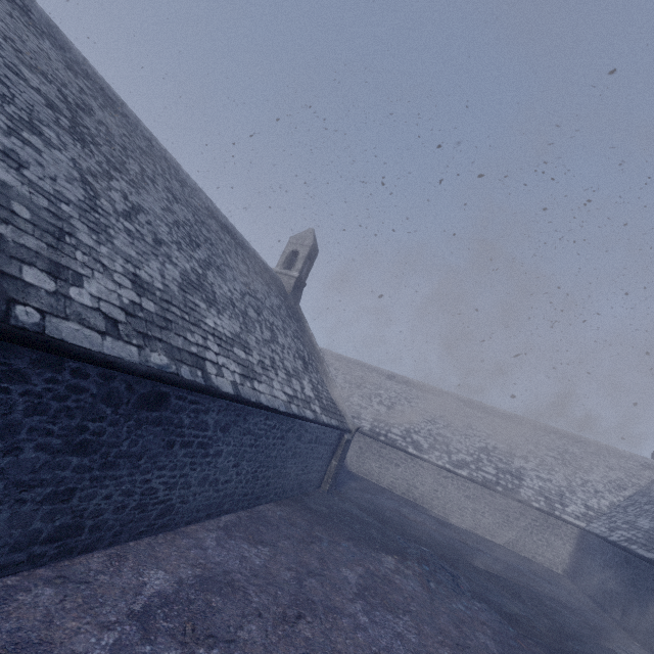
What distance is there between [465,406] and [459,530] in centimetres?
1182

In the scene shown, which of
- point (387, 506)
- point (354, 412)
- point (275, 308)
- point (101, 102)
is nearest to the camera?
point (101, 102)

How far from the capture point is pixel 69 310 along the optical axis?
4035 millimetres

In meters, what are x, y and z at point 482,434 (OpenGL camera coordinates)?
(12.07, -8.35, -25.33)

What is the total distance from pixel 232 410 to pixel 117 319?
3.34 meters

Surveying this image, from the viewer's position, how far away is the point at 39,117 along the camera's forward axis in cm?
545

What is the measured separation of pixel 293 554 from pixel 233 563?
6.19 feet

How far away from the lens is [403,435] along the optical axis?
24391 millimetres

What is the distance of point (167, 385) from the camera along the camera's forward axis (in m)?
5.48

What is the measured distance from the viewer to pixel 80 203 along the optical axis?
523 centimetres

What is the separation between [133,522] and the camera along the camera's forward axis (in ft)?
18.4

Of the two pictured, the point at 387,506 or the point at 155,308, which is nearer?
the point at 155,308

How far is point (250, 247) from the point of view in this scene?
15.9 m

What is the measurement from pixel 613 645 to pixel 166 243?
1817cm

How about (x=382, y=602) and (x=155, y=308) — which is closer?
(x=155, y=308)

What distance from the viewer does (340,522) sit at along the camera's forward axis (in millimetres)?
11391

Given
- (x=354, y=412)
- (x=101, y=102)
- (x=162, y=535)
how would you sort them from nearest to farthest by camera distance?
(x=162, y=535)
(x=101, y=102)
(x=354, y=412)

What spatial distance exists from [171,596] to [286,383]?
6.17 m

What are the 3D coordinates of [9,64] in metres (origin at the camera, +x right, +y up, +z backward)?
(-5.33, 4.40, -5.49)

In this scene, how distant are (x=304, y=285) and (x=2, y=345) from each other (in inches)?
661

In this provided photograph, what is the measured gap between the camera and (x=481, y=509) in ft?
68.2

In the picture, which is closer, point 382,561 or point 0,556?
point 0,556

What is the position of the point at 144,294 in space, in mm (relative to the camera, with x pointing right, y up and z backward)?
(-3157, 557, -5660)
